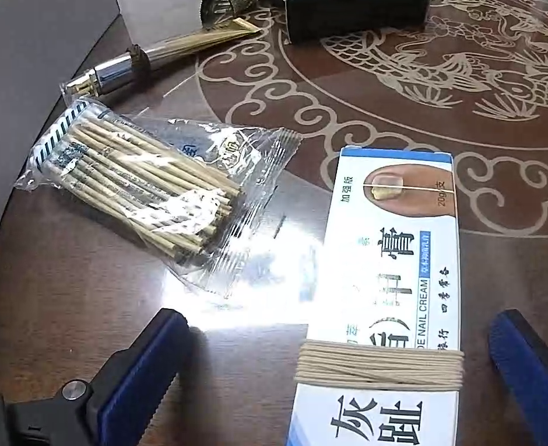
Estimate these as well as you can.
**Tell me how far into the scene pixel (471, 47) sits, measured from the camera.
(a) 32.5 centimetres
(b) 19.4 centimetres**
b

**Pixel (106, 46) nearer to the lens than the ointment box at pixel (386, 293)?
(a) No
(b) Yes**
a

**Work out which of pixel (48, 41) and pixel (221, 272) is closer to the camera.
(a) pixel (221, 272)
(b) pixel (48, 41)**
a

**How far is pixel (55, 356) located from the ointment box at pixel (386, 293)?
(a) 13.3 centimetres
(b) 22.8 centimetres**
a

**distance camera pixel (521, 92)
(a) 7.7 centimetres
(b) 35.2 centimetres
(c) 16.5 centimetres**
c

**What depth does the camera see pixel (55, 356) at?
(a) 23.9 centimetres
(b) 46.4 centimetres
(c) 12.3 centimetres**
c

